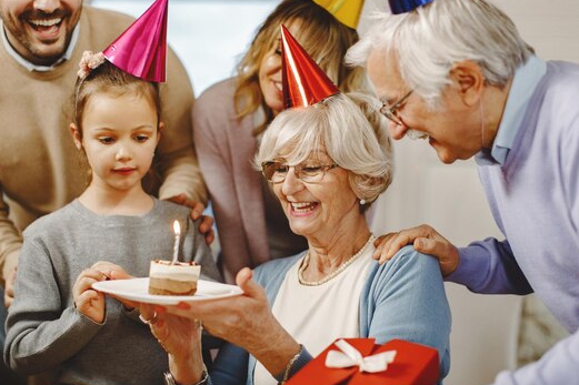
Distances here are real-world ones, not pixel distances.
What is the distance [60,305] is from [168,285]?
53 centimetres

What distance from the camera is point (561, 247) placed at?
1284mm

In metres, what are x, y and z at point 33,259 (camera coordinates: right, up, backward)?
(-0.61, -0.16, -1.77)

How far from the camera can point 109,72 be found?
71.1 inches

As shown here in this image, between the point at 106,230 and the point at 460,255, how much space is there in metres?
0.85

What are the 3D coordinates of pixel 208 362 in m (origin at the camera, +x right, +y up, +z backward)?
(-0.21, -0.44, -1.89)

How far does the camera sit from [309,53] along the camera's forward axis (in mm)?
1955

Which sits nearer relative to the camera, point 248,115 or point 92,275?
point 92,275

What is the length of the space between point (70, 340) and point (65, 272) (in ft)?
0.63

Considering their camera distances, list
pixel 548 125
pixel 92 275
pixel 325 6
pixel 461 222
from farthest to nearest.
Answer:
1. pixel 461 222
2. pixel 325 6
3. pixel 92 275
4. pixel 548 125

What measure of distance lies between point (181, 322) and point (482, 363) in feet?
3.70

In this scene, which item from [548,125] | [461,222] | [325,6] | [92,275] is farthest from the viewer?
[461,222]

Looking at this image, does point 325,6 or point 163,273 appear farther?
point 325,6

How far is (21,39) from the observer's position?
2005mm

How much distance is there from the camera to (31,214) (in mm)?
2164

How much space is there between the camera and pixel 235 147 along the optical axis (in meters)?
2.07

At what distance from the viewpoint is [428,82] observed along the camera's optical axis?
128cm

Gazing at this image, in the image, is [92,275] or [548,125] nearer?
[548,125]

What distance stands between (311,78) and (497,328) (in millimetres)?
1102

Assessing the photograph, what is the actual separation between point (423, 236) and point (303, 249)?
586mm

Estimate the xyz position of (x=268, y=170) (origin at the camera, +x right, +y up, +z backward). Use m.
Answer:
(-0.05, 0.05, -1.72)

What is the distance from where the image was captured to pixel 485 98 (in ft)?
4.25

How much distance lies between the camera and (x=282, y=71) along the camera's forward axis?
5.65 ft
